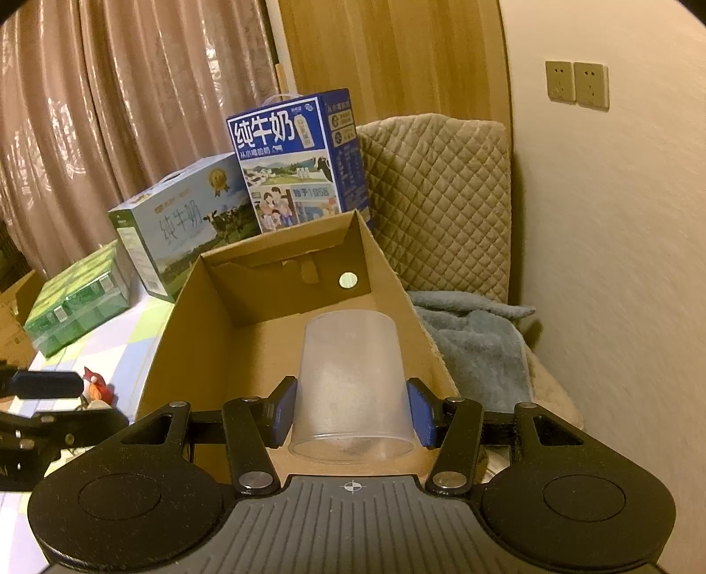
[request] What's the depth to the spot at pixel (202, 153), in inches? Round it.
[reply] around 50 inches
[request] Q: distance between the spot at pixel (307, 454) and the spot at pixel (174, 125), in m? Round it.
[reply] around 1.58 meters
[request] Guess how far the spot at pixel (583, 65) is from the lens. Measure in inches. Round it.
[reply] around 15 inches
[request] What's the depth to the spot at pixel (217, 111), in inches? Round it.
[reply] around 46 inches
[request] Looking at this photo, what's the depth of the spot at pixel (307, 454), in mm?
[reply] around 117 millimeters
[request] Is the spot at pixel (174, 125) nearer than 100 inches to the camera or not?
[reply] yep
